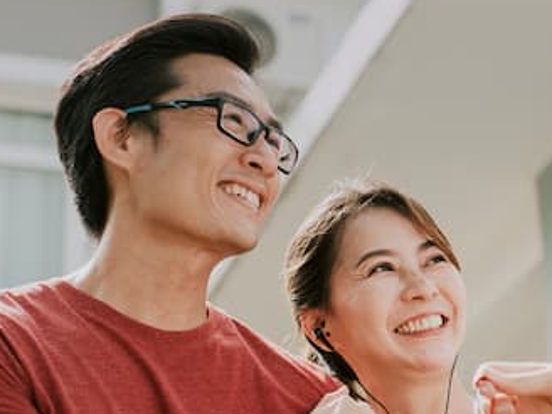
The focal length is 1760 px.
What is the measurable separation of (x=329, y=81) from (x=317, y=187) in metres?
0.57

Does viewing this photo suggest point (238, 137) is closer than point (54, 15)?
Yes

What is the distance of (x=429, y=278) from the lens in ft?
12.0

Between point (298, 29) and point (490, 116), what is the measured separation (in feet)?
17.3

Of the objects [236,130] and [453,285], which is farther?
[453,285]

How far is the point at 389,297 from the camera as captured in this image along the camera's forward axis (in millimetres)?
3617

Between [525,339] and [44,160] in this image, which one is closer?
[525,339]

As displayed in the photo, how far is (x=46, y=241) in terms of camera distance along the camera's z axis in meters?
10.7

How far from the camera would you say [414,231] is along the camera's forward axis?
12.3ft

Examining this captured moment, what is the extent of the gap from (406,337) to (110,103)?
3.74 ft

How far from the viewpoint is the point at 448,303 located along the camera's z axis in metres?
3.64

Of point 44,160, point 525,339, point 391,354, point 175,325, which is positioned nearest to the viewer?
point 175,325

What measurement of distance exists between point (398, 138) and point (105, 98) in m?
3.41

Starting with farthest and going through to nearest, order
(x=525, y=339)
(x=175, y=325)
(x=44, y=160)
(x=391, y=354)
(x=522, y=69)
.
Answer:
(x=44, y=160) → (x=525, y=339) → (x=522, y=69) → (x=391, y=354) → (x=175, y=325)

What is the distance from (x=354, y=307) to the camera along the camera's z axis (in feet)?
11.9

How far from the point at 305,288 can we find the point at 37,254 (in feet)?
23.3

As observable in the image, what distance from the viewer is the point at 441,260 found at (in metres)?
3.72

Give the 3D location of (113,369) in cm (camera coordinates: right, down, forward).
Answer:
(-21, 22, 239)

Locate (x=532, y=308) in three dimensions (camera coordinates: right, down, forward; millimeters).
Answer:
(1166, 466, 7972)

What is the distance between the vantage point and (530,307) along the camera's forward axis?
794 centimetres

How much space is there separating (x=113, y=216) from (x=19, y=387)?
0.44m

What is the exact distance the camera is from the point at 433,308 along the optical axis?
3605 millimetres

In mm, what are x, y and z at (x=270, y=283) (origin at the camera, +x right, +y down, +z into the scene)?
(-22, 315, 7298)
